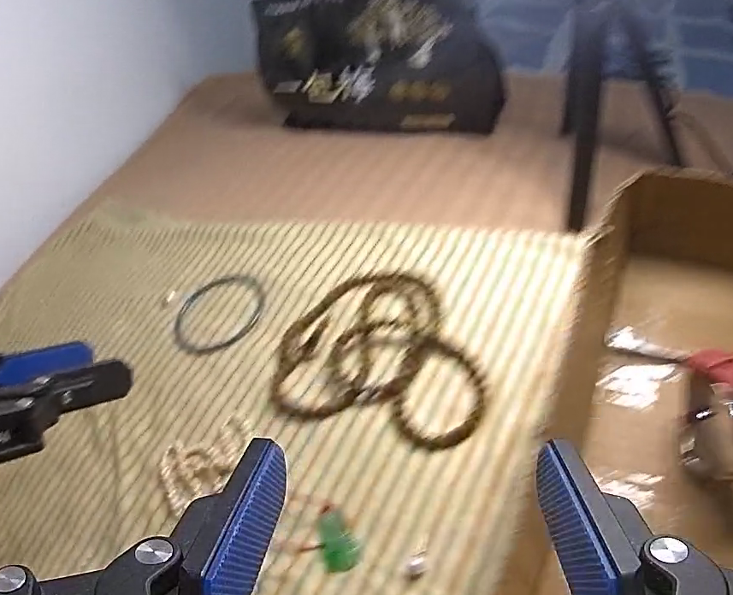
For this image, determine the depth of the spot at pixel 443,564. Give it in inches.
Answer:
8.3 inches
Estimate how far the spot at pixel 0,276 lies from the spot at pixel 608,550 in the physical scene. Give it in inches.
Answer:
25.1 inches
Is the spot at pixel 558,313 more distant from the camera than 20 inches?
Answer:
no
